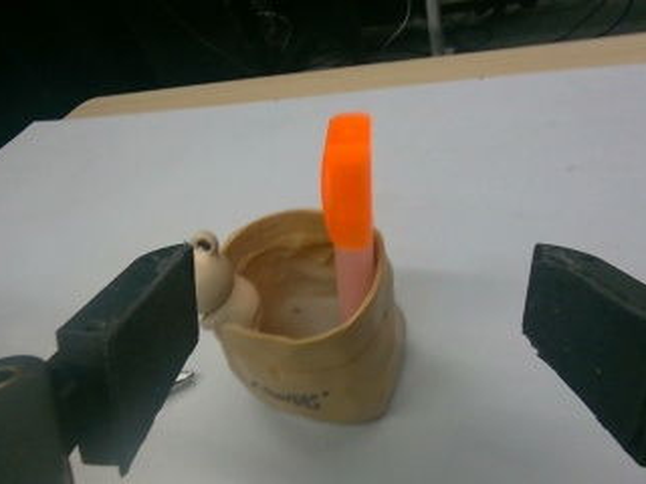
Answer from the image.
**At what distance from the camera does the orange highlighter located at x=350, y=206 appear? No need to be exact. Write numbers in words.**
fourteen centimetres

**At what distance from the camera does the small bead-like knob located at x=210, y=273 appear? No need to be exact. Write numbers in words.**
fifteen centimetres

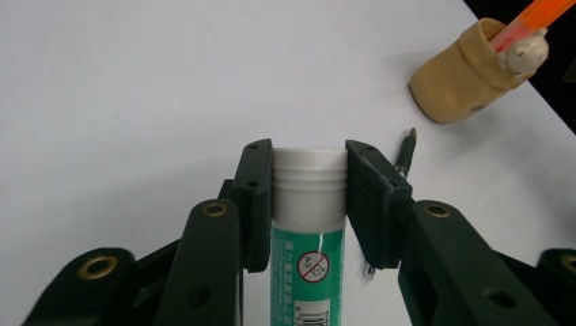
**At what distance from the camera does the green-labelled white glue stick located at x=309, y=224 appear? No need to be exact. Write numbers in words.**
eight centimetres

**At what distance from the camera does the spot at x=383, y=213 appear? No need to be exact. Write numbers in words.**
seven centimetres

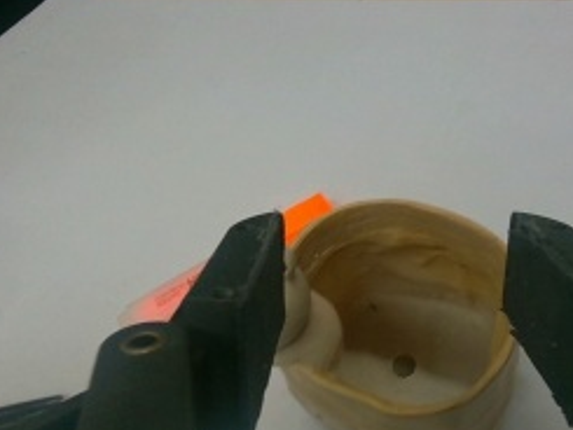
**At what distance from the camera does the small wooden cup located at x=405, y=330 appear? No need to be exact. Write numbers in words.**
twenty-one centimetres

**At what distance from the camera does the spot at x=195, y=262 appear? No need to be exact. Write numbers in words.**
twenty-eight centimetres

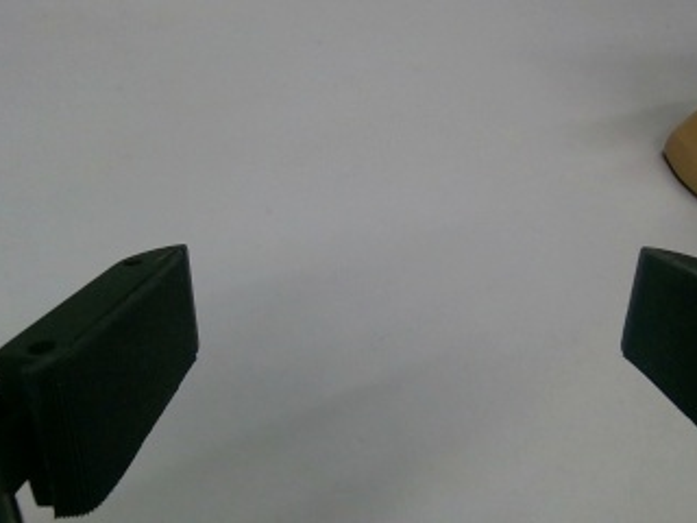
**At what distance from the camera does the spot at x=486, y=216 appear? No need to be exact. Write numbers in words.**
twenty-four centimetres

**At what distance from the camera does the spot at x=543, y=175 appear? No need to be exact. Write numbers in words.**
twenty-seven centimetres

